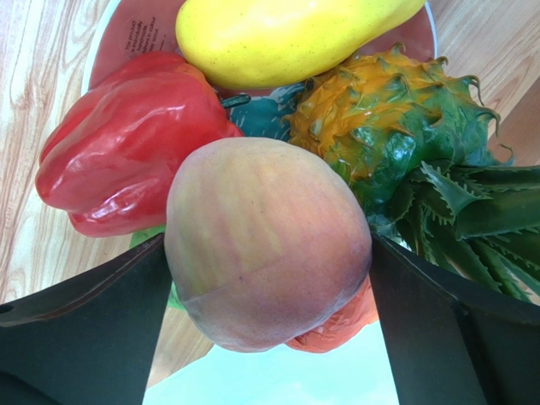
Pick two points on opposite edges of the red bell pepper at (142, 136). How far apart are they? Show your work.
Actual span ≈ 8.5 cm
Edges: (69, 218), (200, 73)
Span in pixels = √((200 - 69)² + (218 - 73)²) = 195 px
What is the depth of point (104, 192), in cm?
15.2
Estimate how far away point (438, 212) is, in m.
0.135
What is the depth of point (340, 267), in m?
0.118
